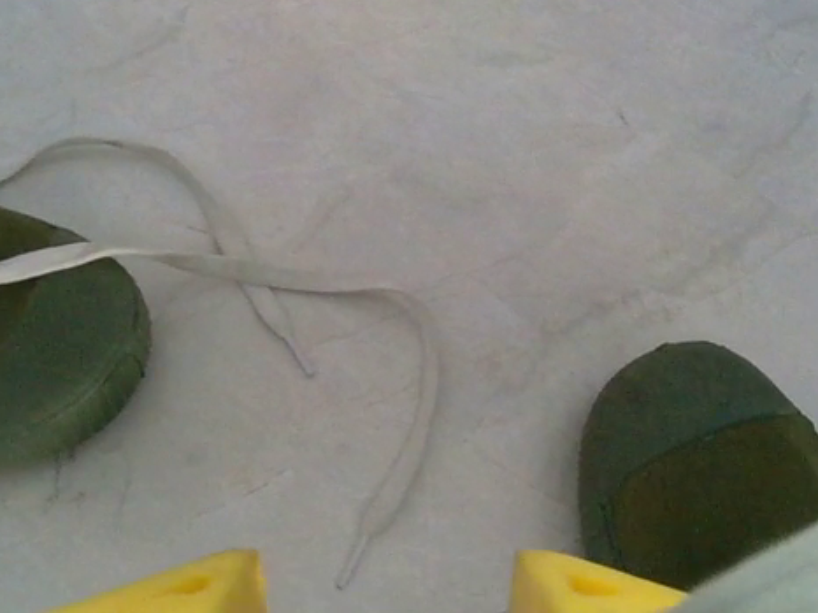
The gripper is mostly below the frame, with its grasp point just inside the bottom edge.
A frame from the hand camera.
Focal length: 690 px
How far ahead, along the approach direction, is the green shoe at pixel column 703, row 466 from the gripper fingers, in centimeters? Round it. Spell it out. twelve centimetres
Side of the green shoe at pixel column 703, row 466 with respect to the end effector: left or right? right
